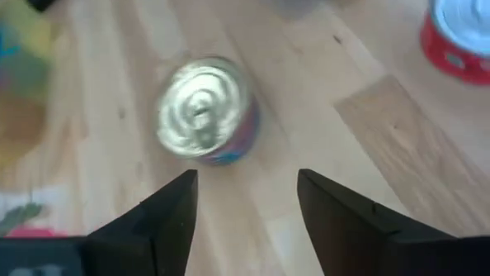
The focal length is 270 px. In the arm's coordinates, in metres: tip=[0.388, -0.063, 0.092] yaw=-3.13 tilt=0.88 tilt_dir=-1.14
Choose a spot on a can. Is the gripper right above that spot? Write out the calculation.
Can: pixel (208, 107)
Going straight down, the gripper lands at: (305, 208)
Offset right in the picture ~ -0.054 m
Offset up in the picture ~ 0.073 m
Picture right, in the arm's axes = (cos(yaw), sin(yaw)) = (cos(-3.13), sin(-3.13)) = (-1.000, -0.012)
Picture up, in the arm's axes = (-sin(yaw), cos(yaw)) = (0.012, -1.000)
Move = offset right * picture right + offset up * picture up = -0.054 * (-1.000, -0.012) + 0.073 * (0.012, -1.000) = (0.055, -0.072) m
New position = tip + move = (0.388, -0.063) + (0.055, -0.072) = (0.443, -0.135) m
Distance to move = sqrt(0.055**2 + (-0.072)**2) = 0.091 m
Lined up (within 0.02 m)? 0.091 >= 0.02, so no
